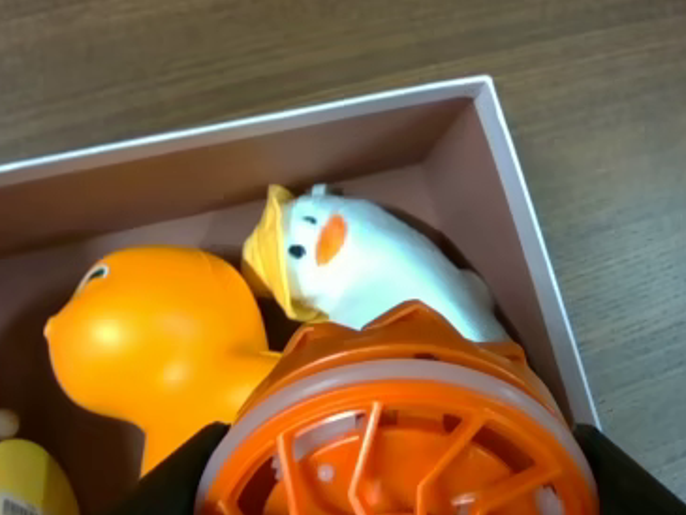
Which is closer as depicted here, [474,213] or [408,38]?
[474,213]

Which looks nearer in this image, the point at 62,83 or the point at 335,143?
the point at 335,143

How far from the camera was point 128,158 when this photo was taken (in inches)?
7.14

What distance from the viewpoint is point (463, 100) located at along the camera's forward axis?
0.193 metres

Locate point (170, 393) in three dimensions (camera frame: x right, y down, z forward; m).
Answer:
(-0.053, 0.043, 0.199)

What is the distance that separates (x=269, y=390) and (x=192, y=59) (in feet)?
0.757

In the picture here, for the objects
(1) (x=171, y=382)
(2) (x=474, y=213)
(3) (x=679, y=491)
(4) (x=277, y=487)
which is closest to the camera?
(4) (x=277, y=487)

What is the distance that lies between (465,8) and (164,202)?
17.3 centimetres

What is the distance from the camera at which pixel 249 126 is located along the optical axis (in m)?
0.181

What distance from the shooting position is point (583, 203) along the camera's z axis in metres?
0.283

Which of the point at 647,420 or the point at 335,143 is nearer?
the point at 335,143

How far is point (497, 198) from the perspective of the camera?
19.3 centimetres

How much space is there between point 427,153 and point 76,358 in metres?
0.152

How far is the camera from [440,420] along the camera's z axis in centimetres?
7.1

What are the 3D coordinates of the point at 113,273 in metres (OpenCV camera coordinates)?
(-0.074, 0.005, 0.207)

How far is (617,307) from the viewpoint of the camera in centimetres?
27.7

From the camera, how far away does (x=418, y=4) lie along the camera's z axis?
0.291 meters

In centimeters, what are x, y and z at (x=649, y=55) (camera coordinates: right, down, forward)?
(16.0, -10.6, 30.0)

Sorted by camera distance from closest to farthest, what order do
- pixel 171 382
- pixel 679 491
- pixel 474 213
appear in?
pixel 171 382
pixel 474 213
pixel 679 491

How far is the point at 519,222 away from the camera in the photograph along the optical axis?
0.608 ft

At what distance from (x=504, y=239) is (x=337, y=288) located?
0.062 m

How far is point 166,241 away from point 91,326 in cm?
6.7

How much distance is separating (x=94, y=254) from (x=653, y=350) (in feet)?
0.822
